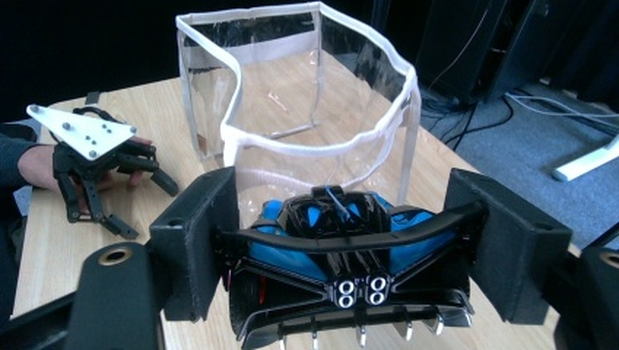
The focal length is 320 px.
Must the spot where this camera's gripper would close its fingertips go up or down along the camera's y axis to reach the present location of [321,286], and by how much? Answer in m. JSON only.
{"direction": "down", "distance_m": 0.021}

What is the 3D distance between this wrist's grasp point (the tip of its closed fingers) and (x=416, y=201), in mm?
358

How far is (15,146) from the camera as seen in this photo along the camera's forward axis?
0.396m

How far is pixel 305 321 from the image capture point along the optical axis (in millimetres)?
79

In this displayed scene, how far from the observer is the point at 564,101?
5.833 ft

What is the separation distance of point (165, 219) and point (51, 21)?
1.344 m

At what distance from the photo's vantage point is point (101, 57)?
1152mm

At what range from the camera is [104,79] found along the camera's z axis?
47.31 inches

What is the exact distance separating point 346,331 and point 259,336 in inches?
10.67

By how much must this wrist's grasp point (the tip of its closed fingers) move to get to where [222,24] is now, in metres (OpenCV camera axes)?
(-0.110, -0.184, 0.259)

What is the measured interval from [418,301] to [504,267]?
0.022 meters

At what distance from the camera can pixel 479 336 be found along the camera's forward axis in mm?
314

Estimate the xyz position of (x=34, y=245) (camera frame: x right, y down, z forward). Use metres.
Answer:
(-0.333, 0.086, 0.382)

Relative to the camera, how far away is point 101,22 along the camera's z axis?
1.087 metres

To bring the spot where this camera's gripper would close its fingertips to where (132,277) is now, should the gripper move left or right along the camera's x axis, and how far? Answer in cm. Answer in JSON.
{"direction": "left", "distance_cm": 4.1}

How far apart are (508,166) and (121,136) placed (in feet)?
4.926

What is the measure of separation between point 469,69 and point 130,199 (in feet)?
5.200

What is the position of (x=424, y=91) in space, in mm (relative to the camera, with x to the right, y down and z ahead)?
(637, -463, 1753)

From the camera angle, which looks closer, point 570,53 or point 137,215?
point 137,215

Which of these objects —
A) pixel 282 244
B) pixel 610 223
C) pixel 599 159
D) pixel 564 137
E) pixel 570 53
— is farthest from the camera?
pixel 570 53

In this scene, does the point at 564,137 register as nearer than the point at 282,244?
No

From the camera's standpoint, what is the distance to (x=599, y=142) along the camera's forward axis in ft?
5.001

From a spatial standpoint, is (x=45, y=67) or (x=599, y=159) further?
(x=599, y=159)

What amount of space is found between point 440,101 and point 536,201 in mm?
692

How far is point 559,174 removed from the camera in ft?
4.324

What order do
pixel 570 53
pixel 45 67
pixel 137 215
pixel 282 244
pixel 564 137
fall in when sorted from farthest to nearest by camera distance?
pixel 570 53
pixel 564 137
pixel 45 67
pixel 137 215
pixel 282 244

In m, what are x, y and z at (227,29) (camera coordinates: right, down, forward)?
(-0.098, -0.174, 0.379)
